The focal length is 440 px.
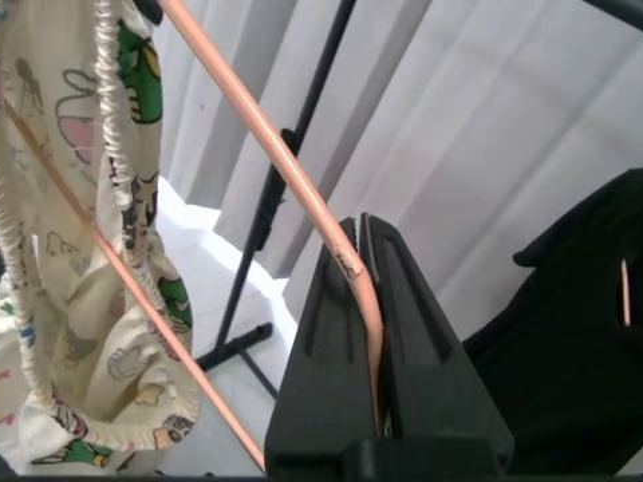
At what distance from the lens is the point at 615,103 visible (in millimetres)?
679

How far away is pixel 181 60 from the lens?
1.398m

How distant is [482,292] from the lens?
2.910 feet

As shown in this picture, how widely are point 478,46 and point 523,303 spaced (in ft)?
1.591

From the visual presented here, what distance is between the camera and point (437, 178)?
904mm

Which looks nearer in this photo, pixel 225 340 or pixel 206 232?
pixel 225 340

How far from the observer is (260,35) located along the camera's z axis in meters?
1.187

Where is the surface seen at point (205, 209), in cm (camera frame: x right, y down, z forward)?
(-42.0, -11.5, 158.0)

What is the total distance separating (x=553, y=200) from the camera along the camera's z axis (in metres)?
0.766

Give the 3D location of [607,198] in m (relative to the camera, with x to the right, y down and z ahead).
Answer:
(0.371, -0.055, 0.553)

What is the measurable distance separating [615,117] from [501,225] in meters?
0.257

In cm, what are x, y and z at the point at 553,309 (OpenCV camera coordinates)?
(29.8, 8.8, 55.0)

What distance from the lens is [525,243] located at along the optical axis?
81.1cm

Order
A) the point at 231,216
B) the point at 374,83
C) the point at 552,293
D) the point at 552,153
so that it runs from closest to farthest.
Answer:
the point at 552,293 < the point at 552,153 < the point at 374,83 < the point at 231,216

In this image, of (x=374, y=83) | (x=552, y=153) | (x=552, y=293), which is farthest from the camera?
(x=374, y=83)

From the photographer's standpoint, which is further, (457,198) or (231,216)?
(231,216)

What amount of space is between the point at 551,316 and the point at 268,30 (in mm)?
1004

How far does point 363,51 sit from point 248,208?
652mm

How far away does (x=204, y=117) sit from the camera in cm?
142.7

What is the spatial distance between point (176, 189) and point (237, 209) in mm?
298

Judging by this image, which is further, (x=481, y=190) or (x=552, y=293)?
(x=481, y=190)

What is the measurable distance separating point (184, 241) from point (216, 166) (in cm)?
27.7

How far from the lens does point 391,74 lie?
38.19 inches
